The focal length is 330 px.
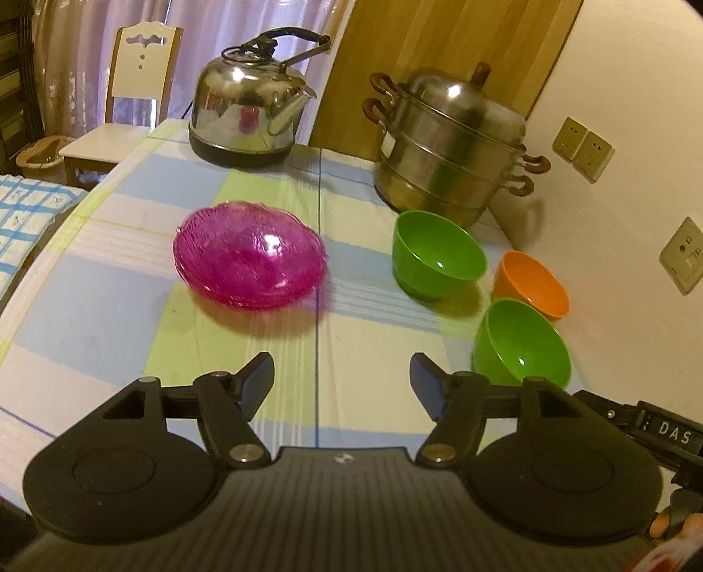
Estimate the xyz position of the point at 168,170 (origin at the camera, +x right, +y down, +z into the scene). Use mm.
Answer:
(-317, -196, 511)

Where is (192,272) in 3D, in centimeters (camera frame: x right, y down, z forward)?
(-16.6, -0.8, 33.5)

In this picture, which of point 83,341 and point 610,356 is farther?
point 610,356

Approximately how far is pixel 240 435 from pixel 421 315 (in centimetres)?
41.1

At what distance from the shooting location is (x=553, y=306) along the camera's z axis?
1.590ft

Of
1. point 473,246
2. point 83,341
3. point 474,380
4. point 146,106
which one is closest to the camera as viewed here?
point 474,380

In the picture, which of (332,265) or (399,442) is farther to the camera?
(332,265)

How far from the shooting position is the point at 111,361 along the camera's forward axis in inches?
10.44

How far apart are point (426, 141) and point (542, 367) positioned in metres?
0.41

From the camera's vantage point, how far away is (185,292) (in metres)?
0.36

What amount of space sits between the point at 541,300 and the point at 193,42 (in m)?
1.70

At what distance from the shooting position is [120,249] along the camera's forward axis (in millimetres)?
361

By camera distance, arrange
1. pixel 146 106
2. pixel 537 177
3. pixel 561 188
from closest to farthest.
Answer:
pixel 561 188, pixel 537 177, pixel 146 106

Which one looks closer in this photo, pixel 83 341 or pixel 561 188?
pixel 83 341

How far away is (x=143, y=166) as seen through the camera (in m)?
0.50

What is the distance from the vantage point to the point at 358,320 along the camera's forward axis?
1.358ft

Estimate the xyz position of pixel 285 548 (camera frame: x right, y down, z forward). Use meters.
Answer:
(-0.009, 0.040, 0.036)

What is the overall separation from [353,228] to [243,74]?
1.129 feet

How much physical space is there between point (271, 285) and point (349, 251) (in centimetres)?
15.9

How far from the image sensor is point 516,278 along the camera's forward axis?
528 mm

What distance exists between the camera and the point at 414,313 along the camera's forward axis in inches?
17.89

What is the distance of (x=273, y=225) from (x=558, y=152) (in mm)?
647

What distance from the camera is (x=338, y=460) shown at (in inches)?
2.28
